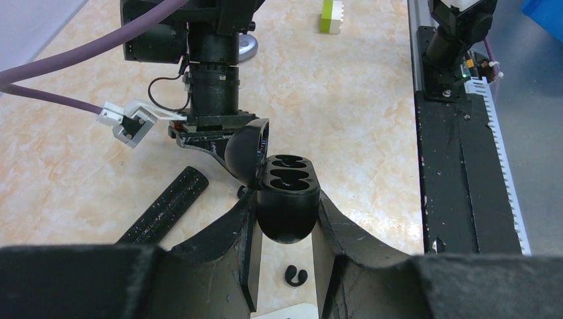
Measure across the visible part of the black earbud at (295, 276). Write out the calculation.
Real size: about 2.5 cm
Edges: (285, 273), (305, 280)
Size in the image = sqrt((305 - 285)^2 + (280 - 273)^2) = 21 px
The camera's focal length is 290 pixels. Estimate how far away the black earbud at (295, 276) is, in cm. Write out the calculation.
Depth = focal length * real size / size in the image = 290 * 2.5 / 21 = 34.5 cm
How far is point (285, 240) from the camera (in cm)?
10.6
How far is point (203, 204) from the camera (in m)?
0.394
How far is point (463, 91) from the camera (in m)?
0.493
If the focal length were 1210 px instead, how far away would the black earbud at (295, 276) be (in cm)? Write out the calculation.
Depth = focal length * real size / size in the image = 1210 * 2.5 / 21 = 144.0 cm
